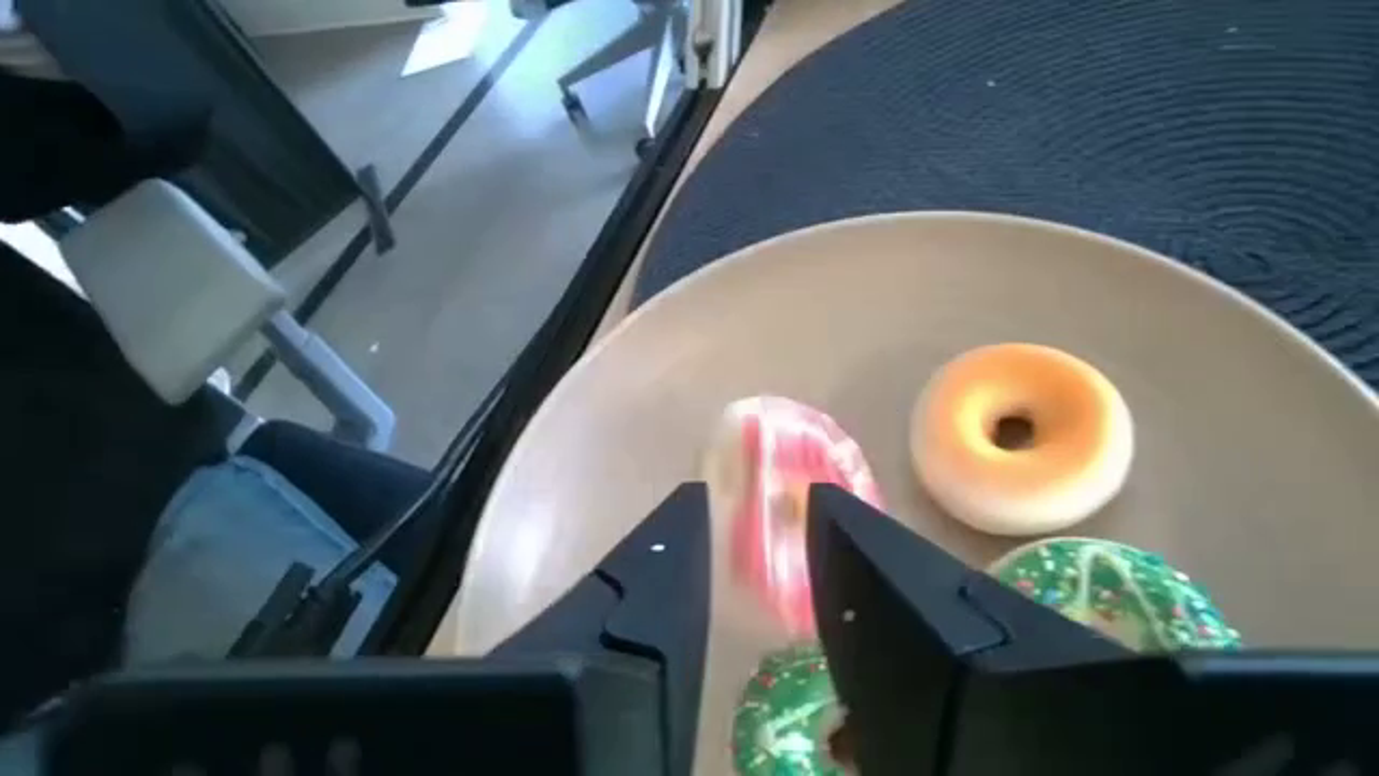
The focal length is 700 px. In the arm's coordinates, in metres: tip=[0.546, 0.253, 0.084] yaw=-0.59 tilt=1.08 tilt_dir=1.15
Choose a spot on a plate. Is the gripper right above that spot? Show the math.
Plate: pixel (1293, 408)
Going straight down, the gripper lands at: (834, 653)
Offset right in the picture ≈ 0.099 m
Offset up in the picture ≈ 0.030 m
Picture right, in the arm's axes = (cos(yaw), sin(yaw)) = (cos(-0.59), sin(-0.59)) = (0.831, -0.556)
Picture up, in the arm's axes = (-sin(yaw), cos(yaw)) = (0.556, 0.831)
Move = offset right × picture right + offset up × picture up = 0.099 × (0.831, -0.556) + 0.030 × (0.556, 0.831) = (0.099, -0.030) m
Goal = tip + move = (0.546, 0.253) + (0.099, -0.030) = (0.645, 0.223) m
Length of the move = √(0.099² + (-0.030)²) = 0.103 m
Lined up (within 0.02 m)? 0.103 ≥ 0.02, so no
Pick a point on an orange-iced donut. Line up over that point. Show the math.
Orange-iced donut: pixel (1020, 440)
Going straight down, the gripper lands at: (834, 653)
Offset right in the picture ≈ 0.049 m
Offset up in the picture ≈ 0.035 m
Picture right, in the arm's axes = (cos(yaw), sin(yaw)) = (cos(-0.59), sin(-0.59)) = (0.831, -0.556)
Picture up, in the arm's axes = (-sin(yaw), cos(yaw)) = (0.556, 0.831)
Move = offset right × picture right + offset up × picture up = 0.049 × (0.831, -0.556) + 0.035 × (0.556, 0.831) = (0.060, 0.002) m
Goal = tip + move = (0.546, 0.253) + (0.060, 0.002) = (0.606, 0.255) m
Length of the move = √(0.060² + 0.002²) = 0.060 m
Lined up before the move (within 0.02 m)? 0.060 ≥ 0.02, so no
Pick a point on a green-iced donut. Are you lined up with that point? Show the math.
Green-iced donut: pixel (1112, 593)
Going straight down, the gripper lands at: (834, 653)
Offset right in the picture ≈ 0.055 m
Offset up in the picture ≈ -0.002 m
Picture right, in the arm's axes = (cos(yaw), sin(yaw)) = (cos(-0.59), sin(-0.59)) = (0.831, -0.556)
Picture up, in the arm's axes = (-sin(yaw), cos(yaw)) = (0.556, 0.831)
Move = offset right × picture right + offset up × picture up = 0.055 × (0.831, -0.556) + (-0.002) × (0.556, 0.831) = (0.045, -0.032) m
Goal = tip + move = (0.546, 0.253) + (0.045, -0.032) = (0.591, 0.221) m
Length of the move = √(0.045² + (-0.032)²) = 0.055 m
Lined up (within 0.02 m)? 0.055 ≥ 0.02, so no
